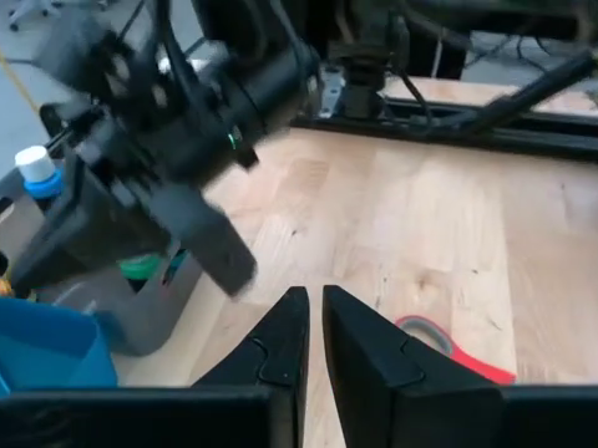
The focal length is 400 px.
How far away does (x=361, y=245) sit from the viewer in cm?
39.6

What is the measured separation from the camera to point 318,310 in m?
0.35

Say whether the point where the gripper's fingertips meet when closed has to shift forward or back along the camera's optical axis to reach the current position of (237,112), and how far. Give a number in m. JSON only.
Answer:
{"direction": "forward", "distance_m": 0.104}

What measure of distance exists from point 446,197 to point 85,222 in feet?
1.20

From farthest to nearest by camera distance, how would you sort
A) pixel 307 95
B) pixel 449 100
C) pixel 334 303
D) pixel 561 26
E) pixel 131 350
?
pixel 561 26 > pixel 449 100 > pixel 131 350 > pixel 307 95 > pixel 334 303

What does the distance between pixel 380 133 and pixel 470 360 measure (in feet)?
0.99

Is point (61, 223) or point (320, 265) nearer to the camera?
point (61, 223)

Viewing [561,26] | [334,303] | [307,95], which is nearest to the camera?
[334,303]

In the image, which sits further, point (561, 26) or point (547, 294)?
point (561, 26)

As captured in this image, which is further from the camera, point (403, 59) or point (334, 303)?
point (403, 59)

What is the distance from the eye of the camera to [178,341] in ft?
1.06

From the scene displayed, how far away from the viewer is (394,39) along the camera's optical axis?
45.7 cm

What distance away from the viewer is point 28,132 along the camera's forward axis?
6.931 ft

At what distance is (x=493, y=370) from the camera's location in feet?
1.00

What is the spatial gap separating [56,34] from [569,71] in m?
0.47

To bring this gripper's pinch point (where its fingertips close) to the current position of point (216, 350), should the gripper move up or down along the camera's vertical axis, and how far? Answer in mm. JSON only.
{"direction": "down", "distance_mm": 81}

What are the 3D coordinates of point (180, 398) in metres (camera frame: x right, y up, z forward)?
(-0.010, -0.015, 0.034)

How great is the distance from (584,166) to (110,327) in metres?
0.52

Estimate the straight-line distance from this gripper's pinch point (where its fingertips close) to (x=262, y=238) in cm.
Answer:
29.8

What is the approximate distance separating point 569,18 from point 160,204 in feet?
2.48

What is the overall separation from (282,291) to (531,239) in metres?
0.24

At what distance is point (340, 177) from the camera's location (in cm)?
47.2

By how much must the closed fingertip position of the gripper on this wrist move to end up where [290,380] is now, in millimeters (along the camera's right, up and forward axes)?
(-4, -3, -50)

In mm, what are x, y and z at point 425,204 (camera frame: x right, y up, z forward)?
(133, 20, 437)

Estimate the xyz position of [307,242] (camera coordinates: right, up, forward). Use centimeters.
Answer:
(0.7, -1.8, 40.1)

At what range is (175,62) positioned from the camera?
18.8 cm

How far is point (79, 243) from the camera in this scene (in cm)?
20.1
